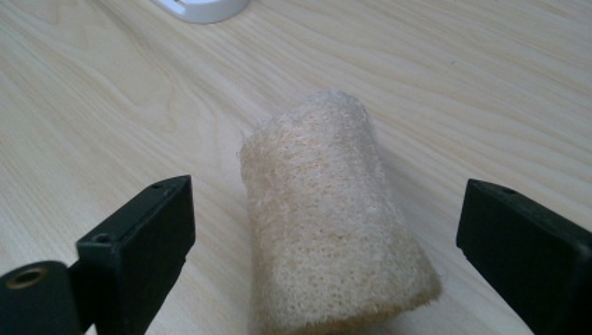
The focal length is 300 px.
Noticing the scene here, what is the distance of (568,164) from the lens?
170 mm

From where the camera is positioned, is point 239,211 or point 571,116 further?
point 571,116

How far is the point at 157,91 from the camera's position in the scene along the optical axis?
0.640 feet

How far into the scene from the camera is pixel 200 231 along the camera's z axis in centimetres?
15.1

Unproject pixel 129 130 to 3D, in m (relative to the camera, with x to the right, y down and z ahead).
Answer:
(-0.100, -0.022, 0.181)

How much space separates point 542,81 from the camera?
19.9 cm

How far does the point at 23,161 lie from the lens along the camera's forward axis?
17.2cm

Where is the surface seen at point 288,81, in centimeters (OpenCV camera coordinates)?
(-0.5, -5.6, 19.8)

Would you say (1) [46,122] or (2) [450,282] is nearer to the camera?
(2) [450,282]

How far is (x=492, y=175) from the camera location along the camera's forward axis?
0.167 m

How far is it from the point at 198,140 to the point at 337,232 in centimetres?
11.7

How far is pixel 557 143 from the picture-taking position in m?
0.176

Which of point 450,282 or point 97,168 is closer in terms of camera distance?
point 450,282

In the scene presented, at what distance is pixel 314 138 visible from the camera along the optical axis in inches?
4.05

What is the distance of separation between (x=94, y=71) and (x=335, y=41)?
16.8 centimetres

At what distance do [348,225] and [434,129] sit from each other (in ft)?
0.398

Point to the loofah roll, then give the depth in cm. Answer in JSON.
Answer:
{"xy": [334, 224], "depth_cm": 9.0}

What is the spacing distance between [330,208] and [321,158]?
0.017 meters
